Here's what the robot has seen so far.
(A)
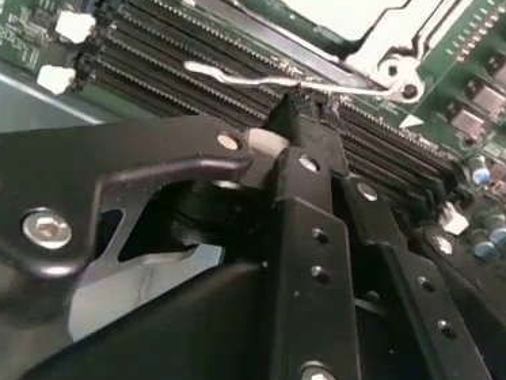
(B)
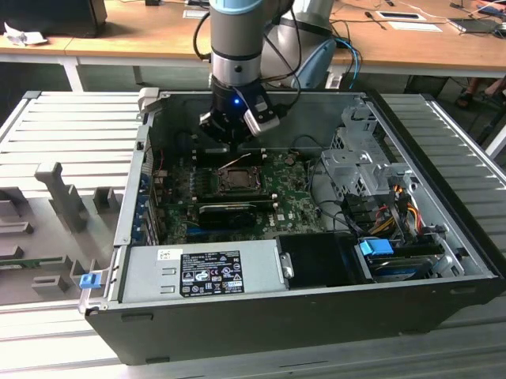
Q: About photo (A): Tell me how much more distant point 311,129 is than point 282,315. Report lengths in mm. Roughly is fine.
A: 66
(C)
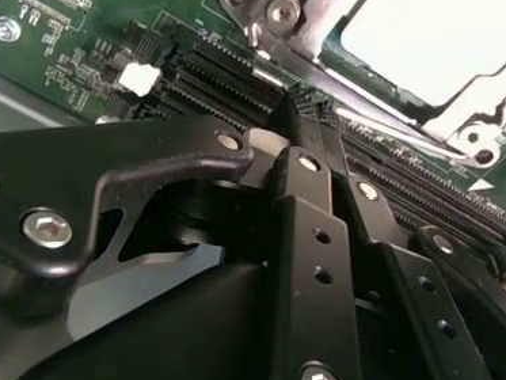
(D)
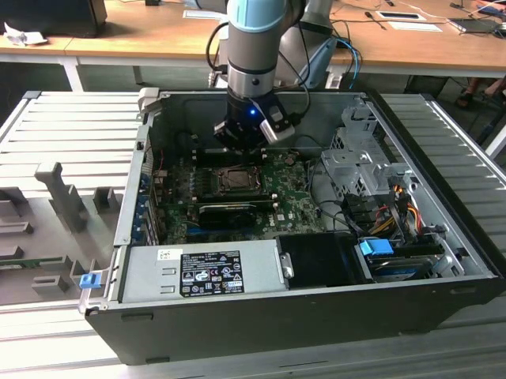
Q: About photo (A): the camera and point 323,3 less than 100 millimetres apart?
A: No
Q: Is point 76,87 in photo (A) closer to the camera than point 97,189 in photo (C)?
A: No
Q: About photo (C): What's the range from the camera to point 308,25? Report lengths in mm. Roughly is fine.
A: 142
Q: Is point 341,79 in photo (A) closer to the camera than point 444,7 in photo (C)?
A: No
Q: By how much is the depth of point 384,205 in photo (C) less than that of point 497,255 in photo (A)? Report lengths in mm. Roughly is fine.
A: 104
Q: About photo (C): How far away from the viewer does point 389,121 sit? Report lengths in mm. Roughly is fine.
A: 165
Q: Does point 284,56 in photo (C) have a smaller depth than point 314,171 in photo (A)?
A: No
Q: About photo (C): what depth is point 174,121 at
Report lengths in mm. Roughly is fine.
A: 107
